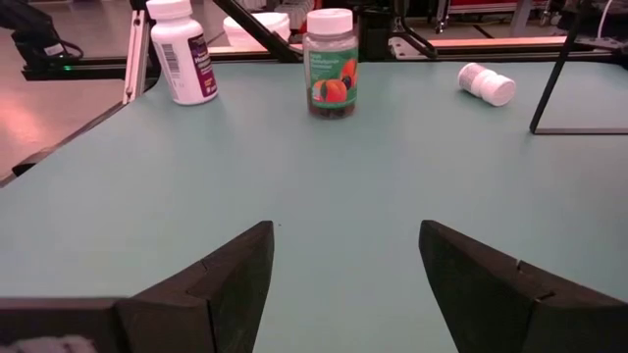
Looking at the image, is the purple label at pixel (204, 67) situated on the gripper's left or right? That's left.
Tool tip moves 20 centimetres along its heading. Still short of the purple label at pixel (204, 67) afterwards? Yes
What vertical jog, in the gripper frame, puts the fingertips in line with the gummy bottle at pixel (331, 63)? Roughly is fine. For the arm to point straight at the gummy bottle at pixel (331, 63), its up/down shift in gripper coordinates is 2 inches up.
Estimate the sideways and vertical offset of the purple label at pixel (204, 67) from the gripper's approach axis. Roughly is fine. The gripper should go 6 inches left and 2 inches up.
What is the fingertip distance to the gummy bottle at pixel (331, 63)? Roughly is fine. That's about 11 inches.
